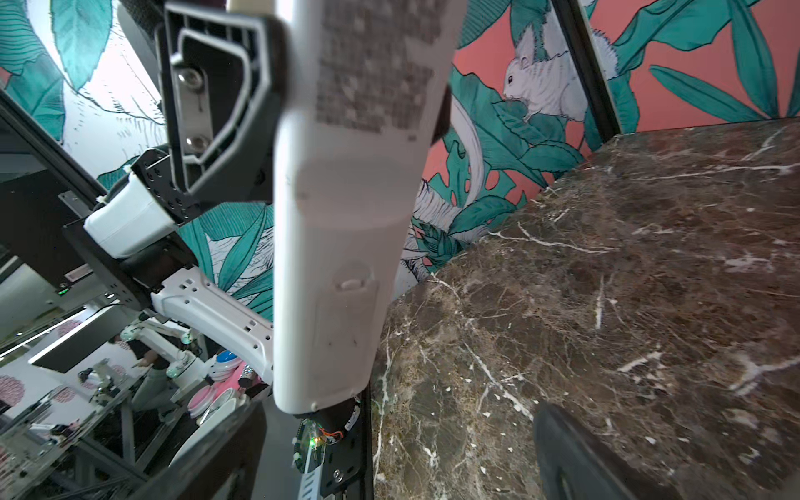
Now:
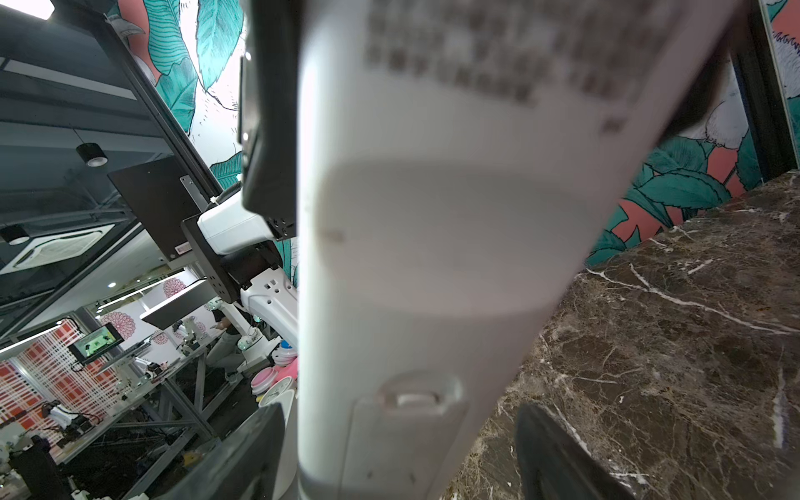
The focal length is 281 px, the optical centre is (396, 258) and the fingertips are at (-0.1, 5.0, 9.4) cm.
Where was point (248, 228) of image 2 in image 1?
[146, 221]
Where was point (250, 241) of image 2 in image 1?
[152, 235]
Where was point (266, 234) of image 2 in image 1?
[167, 222]
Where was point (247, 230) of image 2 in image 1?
[146, 223]
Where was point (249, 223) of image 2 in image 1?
[146, 215]
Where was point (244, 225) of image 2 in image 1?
[141, 218]
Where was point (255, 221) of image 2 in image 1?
[152, 210]
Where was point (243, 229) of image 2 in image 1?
[140, 223]
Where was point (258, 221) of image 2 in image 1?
[155, 210]
